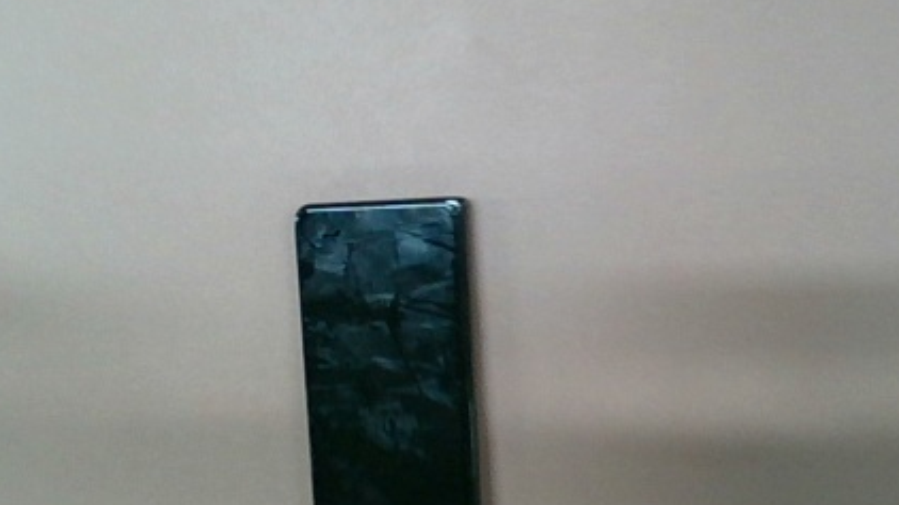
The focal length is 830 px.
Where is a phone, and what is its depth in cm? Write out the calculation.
Position in the image: (382, 265)
Opposite edges: (308, 394), (471, 386)
Apparent size = sqrt((471 - 308)^2 + (394 - 386)^2) = 163 px
Real size ≈ 7.1 cm
Distance from the camera = focal length * real size / apparent size = 830 * 7.1 / 163 = 36.2 cm
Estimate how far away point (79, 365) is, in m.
0.379
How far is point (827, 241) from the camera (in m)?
0.312
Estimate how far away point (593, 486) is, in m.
0.339
